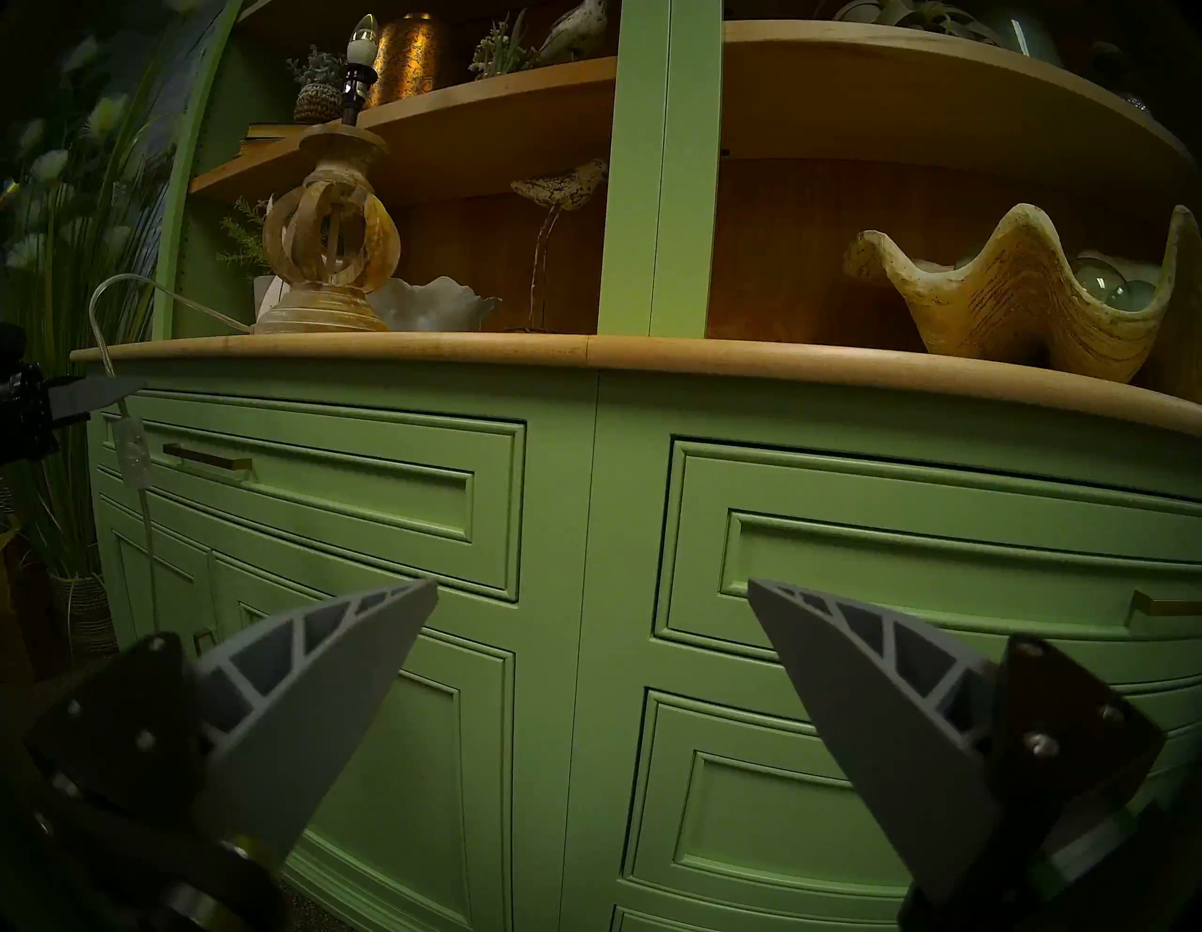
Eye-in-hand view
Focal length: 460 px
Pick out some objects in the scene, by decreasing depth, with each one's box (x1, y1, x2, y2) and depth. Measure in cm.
1. small potted plant: [216, 198, 282, 319]; 69.6 cm
2. woven basket: [294, 83, 342, 124]; 66.5 cm
3. small potted plant: [287, 45, 345, 124]; 66.5 cm
4. gold metal vase: [367, 12, 451, 107]; 60.9 cm
5. small potted plant: [469, 9, 534, 80]; 57.5 cm
6. bird figurine: [511, 158, 608, 331]; 54.9 cm
7. bird figurine: [534, 0, 607, 66]; 54.1 cm
8. wooden table lamp: [253, 124, 401, 334]; 42.4 cm
9. green wooden cabinet: [127, 360, 1202, 932]; 33.2 cm

